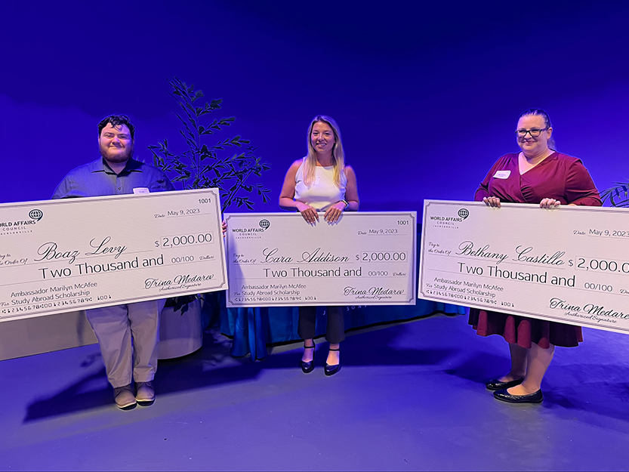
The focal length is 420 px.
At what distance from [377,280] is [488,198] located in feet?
2.36

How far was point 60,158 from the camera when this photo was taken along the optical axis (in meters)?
3.01

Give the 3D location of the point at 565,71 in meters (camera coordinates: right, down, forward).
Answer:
(2.21, -1.45, 3.66)

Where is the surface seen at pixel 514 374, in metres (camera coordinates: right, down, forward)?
(1.06, 0.74, 2.21)

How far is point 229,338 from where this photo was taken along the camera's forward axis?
2953mm

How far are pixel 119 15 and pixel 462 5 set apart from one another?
10.1 ft

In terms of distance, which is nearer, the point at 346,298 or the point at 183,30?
the point at 346,298

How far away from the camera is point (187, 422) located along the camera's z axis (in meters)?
1.94

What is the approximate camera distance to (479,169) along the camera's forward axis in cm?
428

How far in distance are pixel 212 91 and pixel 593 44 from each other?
3.29 m

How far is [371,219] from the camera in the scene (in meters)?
2.24

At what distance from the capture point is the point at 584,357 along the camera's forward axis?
2567mm

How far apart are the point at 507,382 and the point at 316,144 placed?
1.60 m

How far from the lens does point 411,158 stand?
14.6 feet

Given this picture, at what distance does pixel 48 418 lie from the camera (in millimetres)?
2011

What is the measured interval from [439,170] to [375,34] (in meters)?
1.51

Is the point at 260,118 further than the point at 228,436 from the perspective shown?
Yes

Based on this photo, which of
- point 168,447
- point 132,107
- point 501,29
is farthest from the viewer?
point 501,29

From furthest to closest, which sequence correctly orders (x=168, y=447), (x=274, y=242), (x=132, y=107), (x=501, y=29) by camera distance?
1. (x=501, y=29)
2. (x=132, y=107)
3. (x=274, y=242)
4. (x=168, y=447)

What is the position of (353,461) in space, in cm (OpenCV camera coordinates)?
(15, 88, 164)

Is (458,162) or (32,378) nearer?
(32,378)

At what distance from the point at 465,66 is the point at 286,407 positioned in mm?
3684

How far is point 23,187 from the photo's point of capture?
2.92 m
